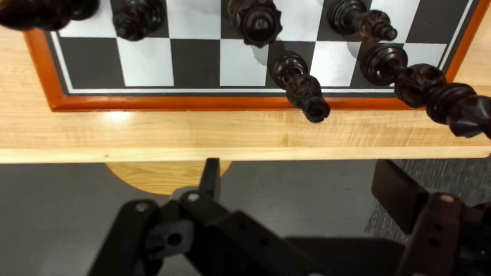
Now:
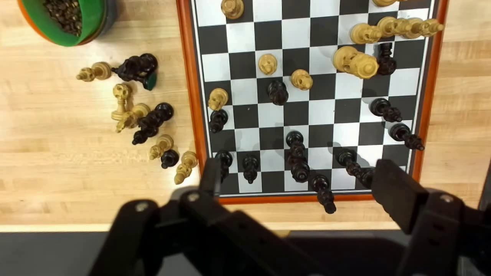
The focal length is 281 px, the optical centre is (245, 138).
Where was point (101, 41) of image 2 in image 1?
out of view
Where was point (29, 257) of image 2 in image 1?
out of view
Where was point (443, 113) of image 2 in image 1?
out of view
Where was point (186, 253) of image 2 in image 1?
on the gripper
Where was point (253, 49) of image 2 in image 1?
out of view
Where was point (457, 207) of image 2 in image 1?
on the gripper
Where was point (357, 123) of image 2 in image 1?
out of view
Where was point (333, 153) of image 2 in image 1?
[325, 4]
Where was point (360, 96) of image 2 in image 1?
out of view
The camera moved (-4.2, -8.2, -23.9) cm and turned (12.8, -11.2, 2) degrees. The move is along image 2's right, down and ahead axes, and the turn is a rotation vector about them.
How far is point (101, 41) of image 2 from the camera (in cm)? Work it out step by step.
In image 1: out of view, so can't triangulate
Depth ≈ 43.6 cm
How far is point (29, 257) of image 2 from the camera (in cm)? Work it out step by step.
In image 1: out of view, so can't triangulate
Depth ≈ 63.9 cm
